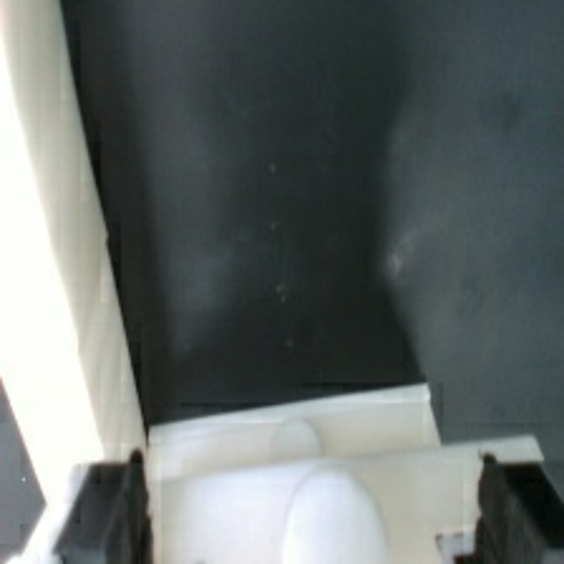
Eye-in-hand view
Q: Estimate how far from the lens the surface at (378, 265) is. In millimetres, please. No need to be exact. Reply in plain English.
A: I'd estimate 142 mm.
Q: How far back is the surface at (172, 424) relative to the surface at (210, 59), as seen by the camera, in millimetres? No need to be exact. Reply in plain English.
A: By about 49 mm.
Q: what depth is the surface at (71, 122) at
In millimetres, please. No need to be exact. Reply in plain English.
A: Depth: 108 mm.
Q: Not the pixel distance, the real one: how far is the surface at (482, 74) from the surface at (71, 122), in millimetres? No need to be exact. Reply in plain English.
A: It's about 118 mm.
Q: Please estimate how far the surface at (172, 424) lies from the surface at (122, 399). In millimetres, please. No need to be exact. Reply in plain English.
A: It comes to 27 mm.
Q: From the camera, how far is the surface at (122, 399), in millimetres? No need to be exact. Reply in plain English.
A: Looks like 138 mm.
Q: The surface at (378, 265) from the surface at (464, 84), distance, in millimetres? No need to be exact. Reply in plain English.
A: They're about 42 mm apart.
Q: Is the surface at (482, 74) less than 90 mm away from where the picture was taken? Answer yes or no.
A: No.
